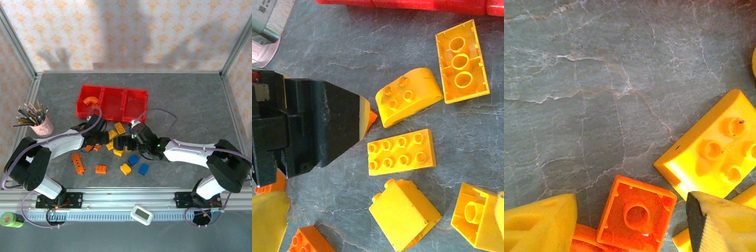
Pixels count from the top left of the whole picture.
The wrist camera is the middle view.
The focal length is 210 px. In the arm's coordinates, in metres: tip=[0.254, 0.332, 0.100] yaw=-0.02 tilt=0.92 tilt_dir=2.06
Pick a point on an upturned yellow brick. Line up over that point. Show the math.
Upturned yellow brick: at (473, 215)
Going straight down, the gripper lands at: (449, 196)
Offset right in the image ~ 0.020 m
Offset up in the image ~ -0.011 m
Image right, in the arm's axes = (cos(yaw), sin(yaw)) = (cos(-0.02), sin(-0.02)) = (1.000, -0.020)
Image up, in the arm's axes = (-sin(yaw), cos(yaw)) = (0.020, 1.000)
Move = offset right * image right + offset up * image up = 0.020 * (1.000, -0.020) + (-0.011) * (0.020, 1.000) = (0.020, -0.011) m
Target = tip + move = (0.254, 0.332) + (0.020, -0.011) = (0.274, 0.321) m
Length of the move = sqrt(0.020**2 + (-0.011)**2) = 0.023 m
Already lined up (within 0.02 m)? 0.023 >= 0.02, so no
